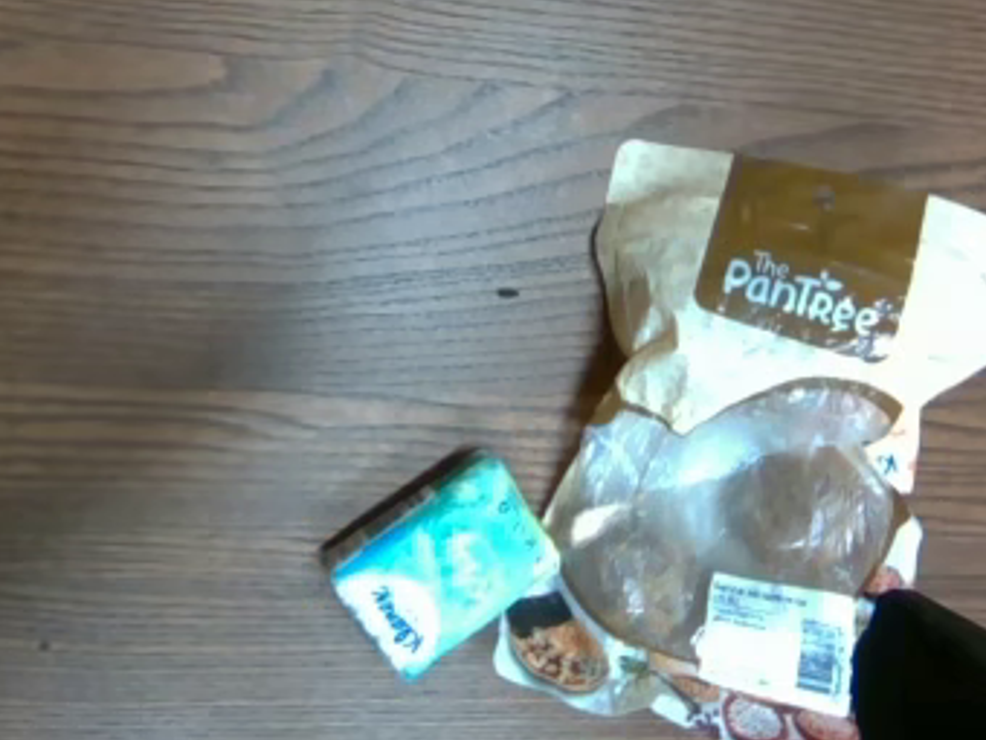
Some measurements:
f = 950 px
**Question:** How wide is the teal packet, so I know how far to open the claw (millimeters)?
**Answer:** 73 mm.

